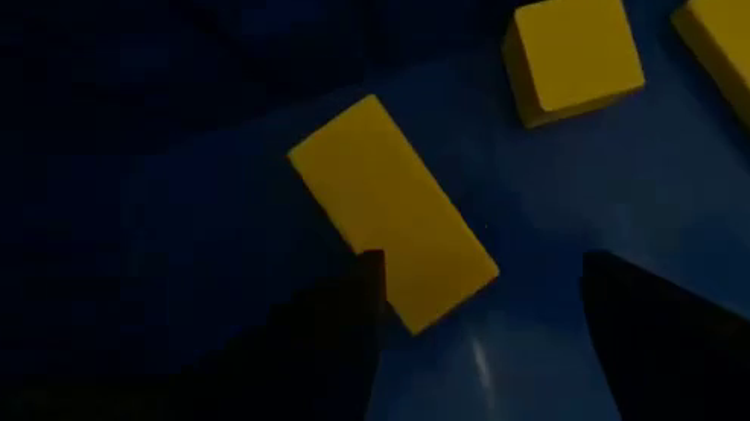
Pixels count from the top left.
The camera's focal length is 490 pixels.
[request] Shift the hand to face the short block: how much over and up or down?
[1] 23 mm to the left; 46 mm up [2] 23 mm to the left; 46 mm down [3] 23 mm to the right; 46 mm up [4] 23 mm to the right; 46 mm down
[reply] 3
[request] How far does the short block lie from the point of view of this shot?
[1] 88 mm [2] 124 mm
[reply] 2
